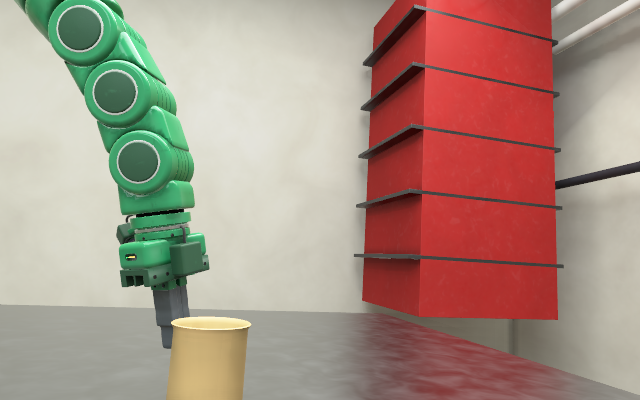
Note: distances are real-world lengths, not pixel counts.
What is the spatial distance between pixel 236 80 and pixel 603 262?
2.068 metres

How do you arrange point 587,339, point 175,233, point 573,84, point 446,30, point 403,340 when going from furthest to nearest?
point 573,84, point 587,339, point 446,30, point 403,340, point 175,233

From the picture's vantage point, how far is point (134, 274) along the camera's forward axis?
47.3 cm

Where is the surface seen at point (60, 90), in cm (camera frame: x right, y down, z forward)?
(-123.6, -52.2, 199.6)

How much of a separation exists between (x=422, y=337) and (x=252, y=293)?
4.174 feet

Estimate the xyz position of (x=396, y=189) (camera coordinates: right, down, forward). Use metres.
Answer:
(0.362, -0.050, 1.985)

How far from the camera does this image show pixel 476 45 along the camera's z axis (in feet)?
6.327

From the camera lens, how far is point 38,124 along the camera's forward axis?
195.2cm

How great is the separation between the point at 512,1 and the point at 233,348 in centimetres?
220.0

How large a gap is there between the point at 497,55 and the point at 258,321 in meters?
1.638

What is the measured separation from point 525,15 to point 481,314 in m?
1.441

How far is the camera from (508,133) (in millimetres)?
1921

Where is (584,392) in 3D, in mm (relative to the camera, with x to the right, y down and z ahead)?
(395, 287, 625)

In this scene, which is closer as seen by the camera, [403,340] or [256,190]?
[403,340]

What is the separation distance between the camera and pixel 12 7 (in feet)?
6.494

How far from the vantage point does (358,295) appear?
2.303 metres

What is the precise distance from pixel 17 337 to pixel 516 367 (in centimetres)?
91.3

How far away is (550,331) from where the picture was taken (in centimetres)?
229.4

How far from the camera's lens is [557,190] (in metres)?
2.340

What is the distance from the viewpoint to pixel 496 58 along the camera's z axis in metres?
1.953

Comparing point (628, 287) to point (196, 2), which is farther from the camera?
point (196, 2)

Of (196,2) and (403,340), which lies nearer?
(403,340)

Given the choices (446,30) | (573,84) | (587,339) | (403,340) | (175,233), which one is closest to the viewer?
(175,233)
